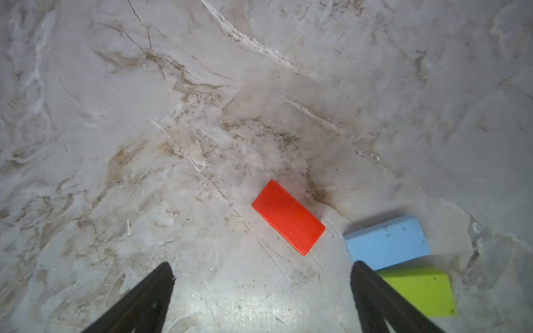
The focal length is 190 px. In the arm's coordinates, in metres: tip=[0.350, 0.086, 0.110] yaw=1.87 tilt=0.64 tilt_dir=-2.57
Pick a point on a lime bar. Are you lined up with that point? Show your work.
Lime bar: at (417, 290)
Going straight down, the gripper lands at: (279, 233)
Error right in the picture ≈ 0.114 m
Error up in the picture ≈ -0.037 m
Picture right, in the arm's axes = (cos(yaw), sin(yaw)) = (cos(1.87), sin(1.87)) = (-0.295, 0.956)
Picture up, in the arm's axes = (-sin(yaw), cos(yaw)) = (-0.956, -0.295)
Move = error right * picture right + error up * picture up = 0.114 * (-0.295, 0.956) + (-0.037) * (-0.956, -0.295) = (0.002, 0.120) m
Target = tip + move = (0.350, 0.086) + (0.002, 0.120) = (0.352, 0.206) m
Length of the move = sqrt(0.002^2 + 0.120^2) = 0.120 m
Lined up (within 0.02 m)? 0.120 >= 0.02, so no
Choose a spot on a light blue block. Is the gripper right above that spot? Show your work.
Light blue block: at (388, 242)
Going straight down, the gripper lands at: (279, 233)
Error right in the picture ≈ 0.093 m
Error up in the picture ≈ -0.003 m
Picture right, in the arm's axes = (cos(yaw), sin(yaw)) = (cos(1.87), sin(1.87)) = (-0.295, 0.956)
Picture up, in the arm's axes = (-sin(yaw), cos(yaw)) = (-0.956, -0.295)
Move = error right * picture right + error up * picture up = 0.093 * (-0.295, 0.956) + (-0.003) * (-0.956, -0.295) = (-0.025, 0.090) m
Target = tip + move = (0.350, 0.086) + (-0.025, 0.090) = (0.325, 0.176) m
Length of the move = sqrt((-0.025)^2 + 0.090^2) = 0.093 m
Lined up (within 0.02 m)? 0.093 >= 0.02, so no
